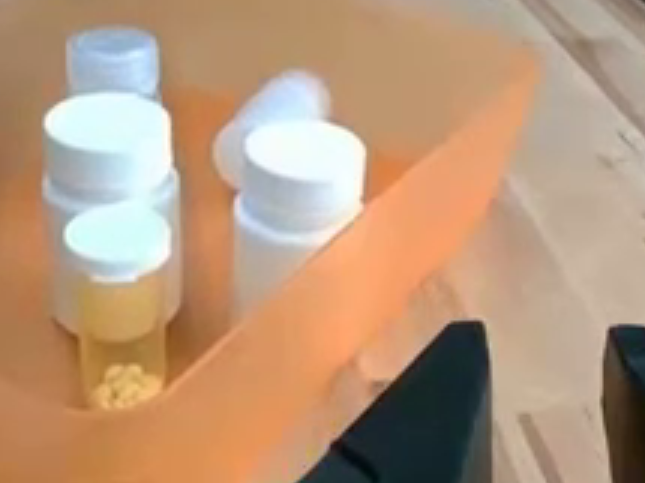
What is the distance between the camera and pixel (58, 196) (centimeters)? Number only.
28.8
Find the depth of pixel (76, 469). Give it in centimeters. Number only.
21.7
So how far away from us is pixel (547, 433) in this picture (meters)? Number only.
0.295
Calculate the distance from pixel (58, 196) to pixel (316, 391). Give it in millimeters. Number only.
94
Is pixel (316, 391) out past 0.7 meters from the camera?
No.
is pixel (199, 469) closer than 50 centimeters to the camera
Yes.
